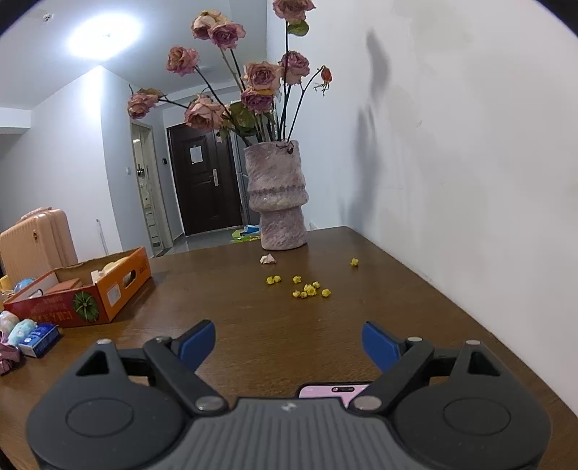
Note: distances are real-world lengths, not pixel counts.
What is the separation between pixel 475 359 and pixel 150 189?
435.3cm

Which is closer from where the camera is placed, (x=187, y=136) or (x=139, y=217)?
(x=139, y=217)

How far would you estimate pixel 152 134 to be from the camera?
3.642 m

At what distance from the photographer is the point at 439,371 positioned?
78mm

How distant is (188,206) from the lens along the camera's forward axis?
4.655m

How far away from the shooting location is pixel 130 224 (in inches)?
113.04

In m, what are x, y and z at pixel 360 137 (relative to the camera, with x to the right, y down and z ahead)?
(0.153, -0.269, 0.528)

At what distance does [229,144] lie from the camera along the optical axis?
4.416 meters

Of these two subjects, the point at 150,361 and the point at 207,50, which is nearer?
the point at 150,361

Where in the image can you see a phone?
(333, 389)

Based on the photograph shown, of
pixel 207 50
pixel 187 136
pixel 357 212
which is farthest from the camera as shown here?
pixel 187 136

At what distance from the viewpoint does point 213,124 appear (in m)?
0.408

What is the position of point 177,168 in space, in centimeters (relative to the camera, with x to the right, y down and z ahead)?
(-207.2, -169.6, 443.3)

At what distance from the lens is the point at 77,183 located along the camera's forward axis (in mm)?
2284

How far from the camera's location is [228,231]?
4481 millimetres

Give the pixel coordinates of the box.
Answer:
(90, 296)

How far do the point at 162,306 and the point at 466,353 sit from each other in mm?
425

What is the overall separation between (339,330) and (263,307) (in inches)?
4.58
